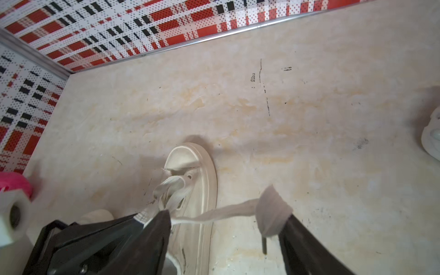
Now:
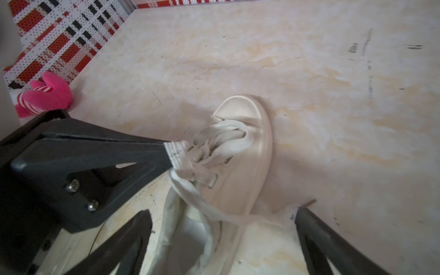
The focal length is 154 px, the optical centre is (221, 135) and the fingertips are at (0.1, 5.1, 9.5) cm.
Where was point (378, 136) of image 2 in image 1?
[278, 142]
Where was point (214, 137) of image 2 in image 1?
[166, 190]
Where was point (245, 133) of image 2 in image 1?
[183, 184]
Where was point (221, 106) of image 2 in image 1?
[168, 158]
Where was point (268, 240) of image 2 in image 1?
[227, 244]
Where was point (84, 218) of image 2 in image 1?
out of view
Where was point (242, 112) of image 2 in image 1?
[183, 160]
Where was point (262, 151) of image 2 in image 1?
[204, 183]
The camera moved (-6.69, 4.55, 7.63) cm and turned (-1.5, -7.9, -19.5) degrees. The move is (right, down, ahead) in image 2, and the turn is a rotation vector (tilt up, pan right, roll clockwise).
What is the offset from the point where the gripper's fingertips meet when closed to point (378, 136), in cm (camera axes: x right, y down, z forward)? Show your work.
Same point in image 1: (278, 142)
Lens distortion: small
Corrected for the turn = (278, 142) rotated by (1.5, 7.9, 19.5) degrees = (298, 162)
Shift in x = 298 - 378 = -80 px
Pixels from centre = 298 - 221 = 77 px
Depth = (focal length × move right - pixels from centre × move ahead) / shift = (154 × (-6.69) - 77 × 7.63) / (-80) = (-1030.26 - 587.51) / (-80) = -1617.77 / (-80) = 20.2 cm
Right of the camera = (x - centre x) × depth / focal length = (378 - 221) × 20.2 / 154 = 20.6 cm
Down from the camera = (y - centre y) × depth / focal length = (136 - 135) × 20.2 / 154 = 0.1 cm
From the fingertips = (right, down, depth) - fingertips = (20.6, 0.1, 20.2) - (0.1, 5.1, 9.5) = (20.5, -5.0, 10.7) cm
Would the fingertips close on that exact spot? no
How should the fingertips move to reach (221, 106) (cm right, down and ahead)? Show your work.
Same point in image 1: (168, 158)
Lens distortion: small
Corrected for the turn = (168, 158) rotated by (1.5, 7.9, 19.5) degrees = (187, 138)
Shift in x = 187 - 221 = -34 px
Pixels from centre = 187 - 221 = -34 px
Depth = (focal length × move right - pixels from centre × move ahead) / shift = (154 × (-6.69) - (-34) × 7.63) / (-34) = (-1030.26 - (-259.42)) / (-34) = -770.84 / (-34) = 22.7 cm
Right of the camera ≈ 0.0 cm
Down from the camera ≈ -4.0 cm
From the fingertips = (right, down, depth) - fingertips = (0.0, -4.0, 22.7) - (0.1, 5.1, 9.5) = (-0.1, -9.1, 13.2) cm
Would the fingertips close on that exact spot? no
